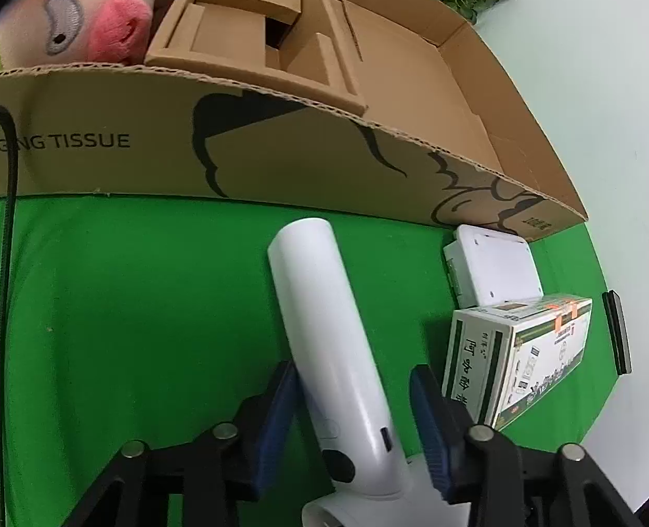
How far back from the lens is the spot at pixel column 209, row 407 (centimeters)? No need to be exact. Leave out the unit. -> 10
Estimate how far from the lens the green-and-white carton @ column 512, row 358 is. In centimeters, please. No need to be exact. Leave out the unit. -> 12
Which of these is closer to the viewer: the green cloth @ column 117, row 301 or the spot at pixel column 520, row 216? -> green cloth @ column 117, row 301
Say which is nearer to the lens: the spot at pixel column 212, row 406 or the spot at pixel column 515, row 184. -> spot at pixel column 212, row 406
I need to know: is the cardboard box @ column 299, row 160 over 20 cm from the camera? -> no
Which is nearer to the camera, would you say: the white hair dryer @ column 330, row 358 or the spot at pixel column 156, row 454? -> spot at pixel column 156, row 454
